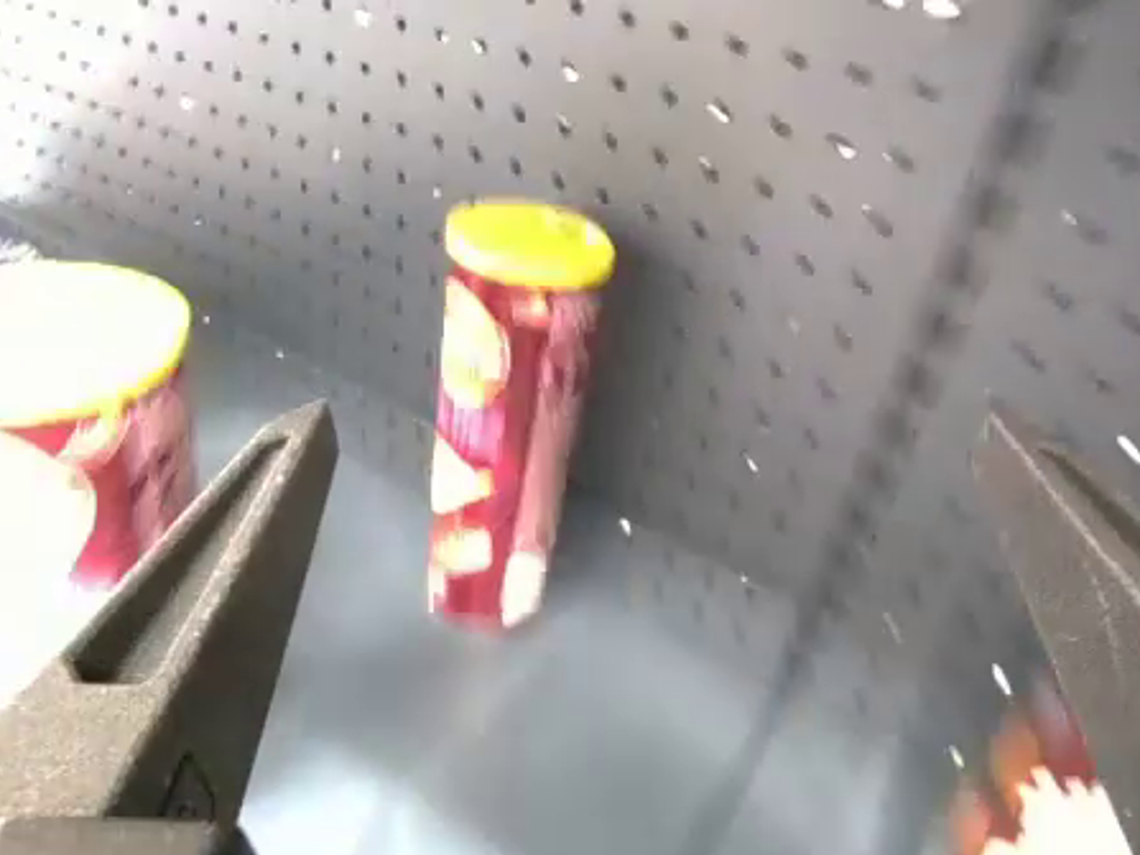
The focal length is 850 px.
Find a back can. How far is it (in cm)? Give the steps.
Location: (513, 409)
Endpoints: (436, 409), (576, 417)
Span in the image = sqrt((576 - 436)**2 + (417 - 409)**2) = 140 px
Actual span ~ 6.1 cm
Distance = focal length * actual span / span in the image = 850 * 6.1 / 140 = 37.0 cm
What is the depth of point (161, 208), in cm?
55.7
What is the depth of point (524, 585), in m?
0.433
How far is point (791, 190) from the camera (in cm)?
32.1
